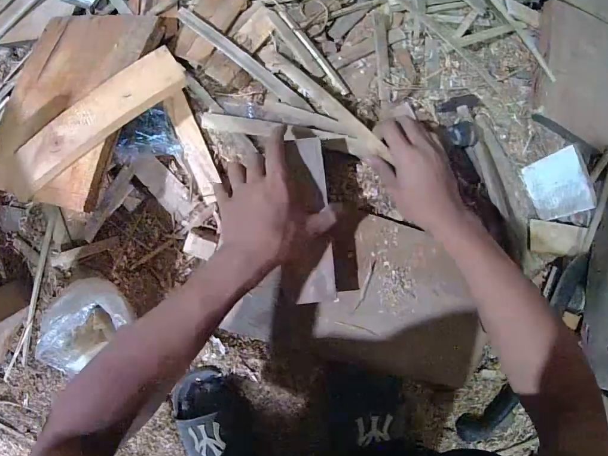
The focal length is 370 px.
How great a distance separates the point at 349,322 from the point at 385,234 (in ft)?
0.405

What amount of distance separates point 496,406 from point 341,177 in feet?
1.482

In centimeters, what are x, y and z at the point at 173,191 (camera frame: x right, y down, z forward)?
(-16.9, -5.1, 46.0)

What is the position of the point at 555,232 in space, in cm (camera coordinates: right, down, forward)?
(40.6, -0.4, 49.2)

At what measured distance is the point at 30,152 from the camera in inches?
13.40

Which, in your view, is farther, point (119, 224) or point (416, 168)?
point (119, 224)

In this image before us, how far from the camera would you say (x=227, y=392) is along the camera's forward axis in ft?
1.614

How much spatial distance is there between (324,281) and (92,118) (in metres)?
0.330

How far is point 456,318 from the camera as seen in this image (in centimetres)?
47.1

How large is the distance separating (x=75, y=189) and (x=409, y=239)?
1.356 feet

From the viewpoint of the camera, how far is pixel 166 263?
0.469 m

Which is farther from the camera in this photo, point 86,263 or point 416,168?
point 86,263

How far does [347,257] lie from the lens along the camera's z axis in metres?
0.456

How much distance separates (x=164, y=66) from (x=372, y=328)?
1.372 feet

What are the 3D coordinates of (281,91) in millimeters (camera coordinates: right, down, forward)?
(-27, -179, 458)

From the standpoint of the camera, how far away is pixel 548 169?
1.489 feet

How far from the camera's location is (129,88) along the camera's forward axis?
14.29 inches

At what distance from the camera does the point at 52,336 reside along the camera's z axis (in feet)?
1.277

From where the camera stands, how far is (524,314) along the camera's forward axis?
0.959 feet

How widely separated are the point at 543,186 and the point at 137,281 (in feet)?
2.017
